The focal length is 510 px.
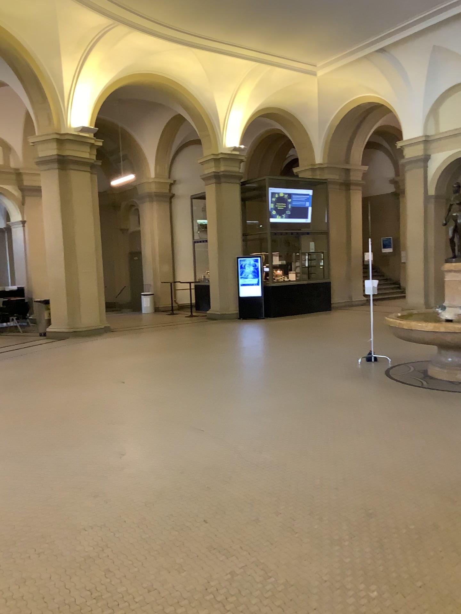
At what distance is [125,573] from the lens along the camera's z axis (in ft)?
8.77

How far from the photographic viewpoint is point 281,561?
273 centimetres

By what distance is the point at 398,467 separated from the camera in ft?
12.7

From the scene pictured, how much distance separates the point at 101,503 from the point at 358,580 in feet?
5.74

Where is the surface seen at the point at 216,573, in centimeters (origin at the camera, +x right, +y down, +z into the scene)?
(-7, 142, 264)

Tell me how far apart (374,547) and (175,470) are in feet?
5.45

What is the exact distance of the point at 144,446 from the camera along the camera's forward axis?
4473 mm

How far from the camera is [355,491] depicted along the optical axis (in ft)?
11.5

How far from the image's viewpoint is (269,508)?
3299mm

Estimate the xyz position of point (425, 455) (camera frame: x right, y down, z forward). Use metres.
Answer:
(1.56, 1.24, 4.07)

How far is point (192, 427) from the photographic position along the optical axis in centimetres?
492

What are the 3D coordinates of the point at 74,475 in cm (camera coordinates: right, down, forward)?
(-119, 134, 392)

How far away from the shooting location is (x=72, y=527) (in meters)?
3.14

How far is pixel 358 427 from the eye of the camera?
4.76 m
